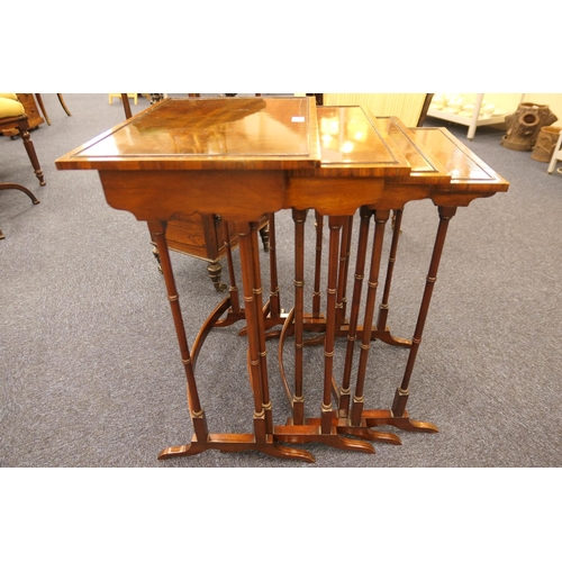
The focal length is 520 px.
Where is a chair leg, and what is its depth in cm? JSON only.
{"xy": [32, 153], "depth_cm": 226.2}
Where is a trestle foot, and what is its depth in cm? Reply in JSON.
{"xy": [236, 447], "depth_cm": 112.5}
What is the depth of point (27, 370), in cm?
134.3
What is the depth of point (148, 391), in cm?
127.9
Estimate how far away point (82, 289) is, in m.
1.650
